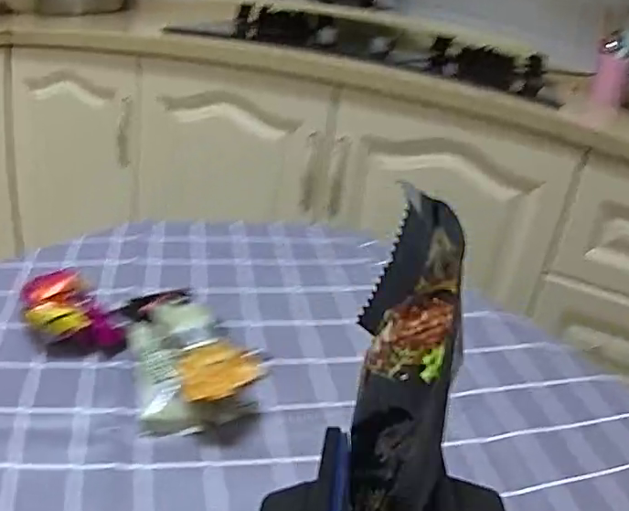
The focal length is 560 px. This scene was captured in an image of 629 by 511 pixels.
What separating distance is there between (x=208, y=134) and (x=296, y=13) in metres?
0.32

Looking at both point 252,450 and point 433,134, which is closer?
point 252,450

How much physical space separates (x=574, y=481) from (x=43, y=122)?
1241mm

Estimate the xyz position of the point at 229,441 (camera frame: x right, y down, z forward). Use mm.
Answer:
(-43, 91, 266)

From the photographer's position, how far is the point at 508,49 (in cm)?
87.7

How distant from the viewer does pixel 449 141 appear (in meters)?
0.86

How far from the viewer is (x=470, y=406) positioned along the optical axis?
308 mm

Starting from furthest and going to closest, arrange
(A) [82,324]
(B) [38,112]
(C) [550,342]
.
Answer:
(B) [38,112] > (C) [550,342] > (A) [82,324]

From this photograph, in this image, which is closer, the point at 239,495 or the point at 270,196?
the point at 239,495

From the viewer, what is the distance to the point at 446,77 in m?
0.89

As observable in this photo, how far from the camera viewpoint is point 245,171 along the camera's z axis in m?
1.01

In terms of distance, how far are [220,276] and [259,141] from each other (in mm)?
616

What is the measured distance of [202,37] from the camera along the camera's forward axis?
989 mm

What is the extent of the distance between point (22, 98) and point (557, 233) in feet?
3.80

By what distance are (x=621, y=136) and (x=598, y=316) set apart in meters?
0.31

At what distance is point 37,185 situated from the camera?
1228 mm

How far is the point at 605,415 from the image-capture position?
1.003ft

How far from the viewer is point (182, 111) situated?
1.01m

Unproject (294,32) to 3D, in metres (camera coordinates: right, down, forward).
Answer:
(-0.046, -0.444, 1.060)

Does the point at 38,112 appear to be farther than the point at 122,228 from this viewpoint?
Yes

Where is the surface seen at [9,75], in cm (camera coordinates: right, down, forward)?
(-71.9, -42.9, 113.3)

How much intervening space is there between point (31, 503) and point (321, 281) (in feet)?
0.84

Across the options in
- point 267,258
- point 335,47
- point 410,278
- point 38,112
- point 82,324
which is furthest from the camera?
point 38,112
